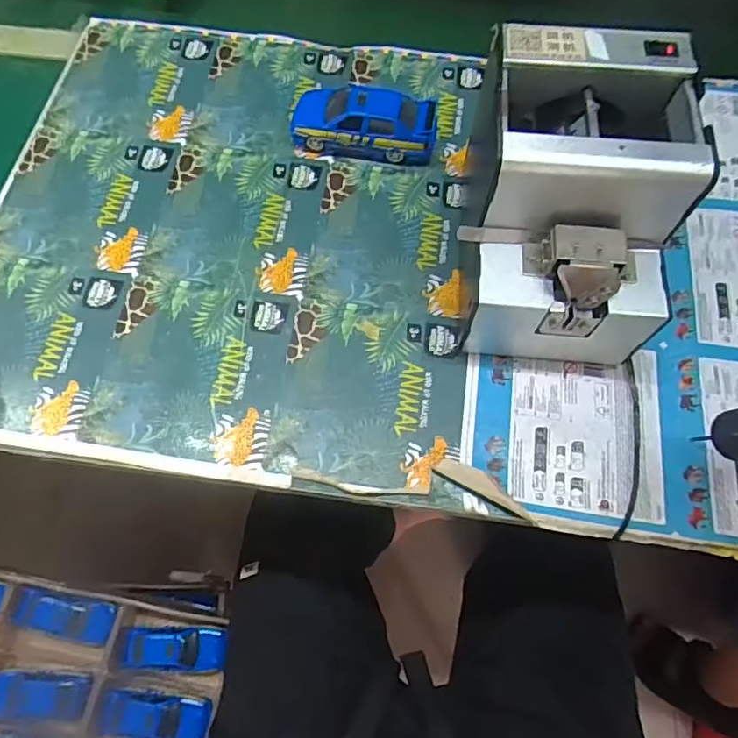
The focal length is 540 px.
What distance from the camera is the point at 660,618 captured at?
1.082 m

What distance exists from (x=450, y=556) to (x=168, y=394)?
0.786m

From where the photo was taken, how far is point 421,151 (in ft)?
1.614

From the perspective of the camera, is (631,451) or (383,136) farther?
(383,136)

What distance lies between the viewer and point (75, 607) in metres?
0.697

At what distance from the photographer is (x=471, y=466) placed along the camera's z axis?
393 millimetres

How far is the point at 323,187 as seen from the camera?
49.4cm

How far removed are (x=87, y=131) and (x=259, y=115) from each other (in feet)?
0.537

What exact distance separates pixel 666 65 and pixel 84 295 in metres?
0.456

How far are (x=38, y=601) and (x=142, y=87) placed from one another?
0.634 meters

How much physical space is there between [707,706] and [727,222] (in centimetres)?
81.3

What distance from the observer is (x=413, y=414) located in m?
0.410

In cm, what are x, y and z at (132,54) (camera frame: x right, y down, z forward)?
(-24.3, -32.3, 55.5)

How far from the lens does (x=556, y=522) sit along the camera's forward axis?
376 mm

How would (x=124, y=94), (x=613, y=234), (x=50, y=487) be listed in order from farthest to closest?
(x=50, y=487) > (x=124, y=94) > (x=613, y=234)

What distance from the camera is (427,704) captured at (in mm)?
504

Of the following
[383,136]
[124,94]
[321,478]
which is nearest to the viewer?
[321,478]

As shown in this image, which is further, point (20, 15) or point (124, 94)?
point (20, 15)

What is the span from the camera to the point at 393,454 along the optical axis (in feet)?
1.302

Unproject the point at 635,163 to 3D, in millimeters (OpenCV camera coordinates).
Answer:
(155, -120, 321)

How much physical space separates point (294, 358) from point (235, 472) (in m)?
0.098

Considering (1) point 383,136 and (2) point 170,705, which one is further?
(2) point 170,705

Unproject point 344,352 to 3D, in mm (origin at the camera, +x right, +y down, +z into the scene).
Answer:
(-19, -13, 428)
